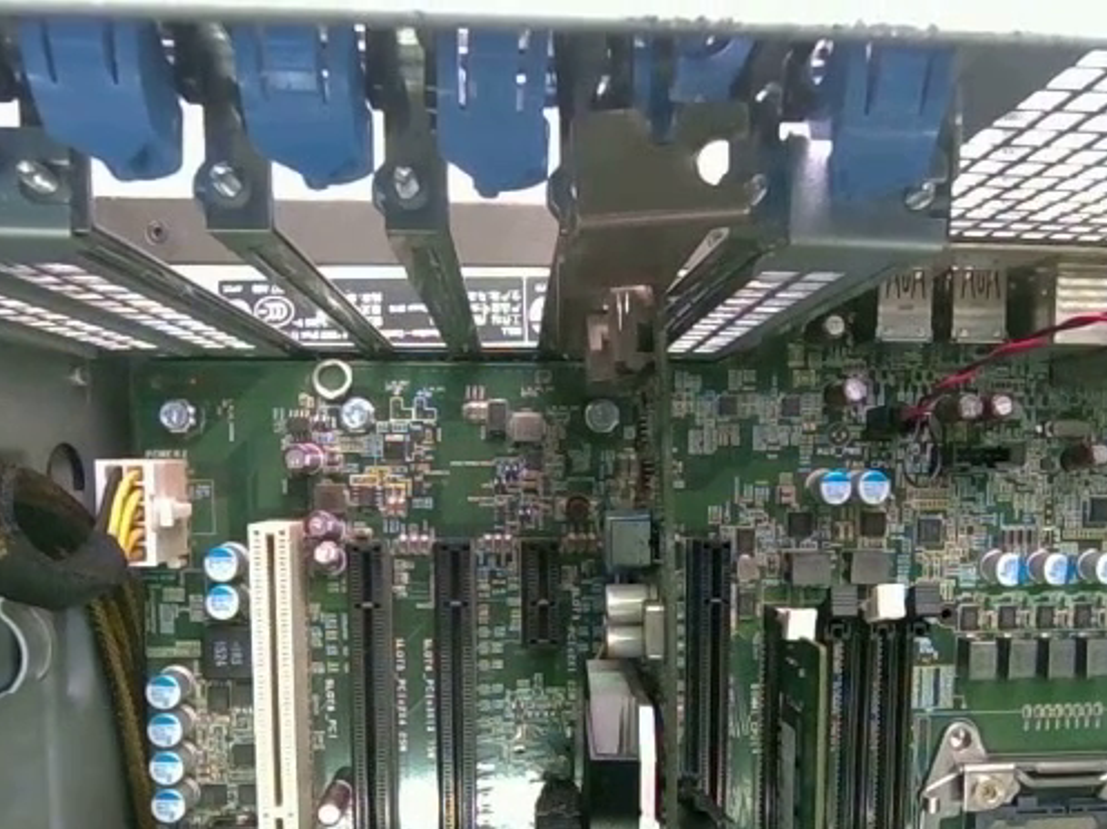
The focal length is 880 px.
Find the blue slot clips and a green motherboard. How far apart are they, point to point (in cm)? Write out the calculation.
Blue slot clips: at (295, 94), depth ≈ 8.6 cm
Green motherboard: at (495, 576), depth ≈ 21.4 cm
Offset in the image plane ≈ 5.3 cm
Depth offset = 21.4 − 8.6 = 12.8 cm
Distance = √(offset in the image plane² + depth offset²) = √(5.3² + 12.8²) = 13.9 cm
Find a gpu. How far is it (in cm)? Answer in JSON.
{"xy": [620, 776], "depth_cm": 13.1}
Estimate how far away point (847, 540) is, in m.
0.219
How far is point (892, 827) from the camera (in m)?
0.224
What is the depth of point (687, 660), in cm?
21.6
